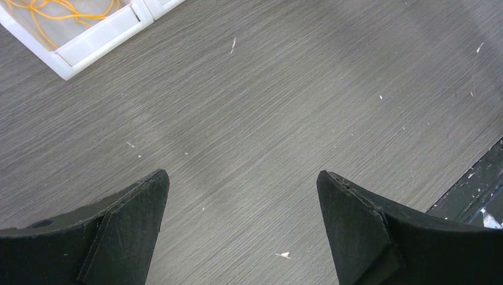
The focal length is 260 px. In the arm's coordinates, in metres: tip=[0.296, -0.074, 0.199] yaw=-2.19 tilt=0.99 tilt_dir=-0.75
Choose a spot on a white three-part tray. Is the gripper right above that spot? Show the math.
White three-part tray: at (82, 43)
Where the gripper would land: (218, 172)
Gap right in the image ≈ -0.150 m
Gap up in the image ≈ 0.136 m
Image right, in the arm's axes = (cos(yaw), sin(yaw)) = (cos(-2.19), sin(-2.19)) = (-0.580, -0.814)
Image up, in the arm's axes = (-sin(yaw), cos(yaw)) = (0.814, -0.580)
Move = gap right × image right + gap up × image up = -0.150 × (-0.580, -0.814) + 0.136 × (0.814, -0.580) = (0.198, 0.043) m
Goal = tip + move = (0.296, -0.074) + (0.198, 0.043) = (0.494, -0.031) m
Length of the move = √(0.198² + 0.043²) = 0.203 m
Lined up (within 0.02 m)? 0.203 ≥ 0.02, so no
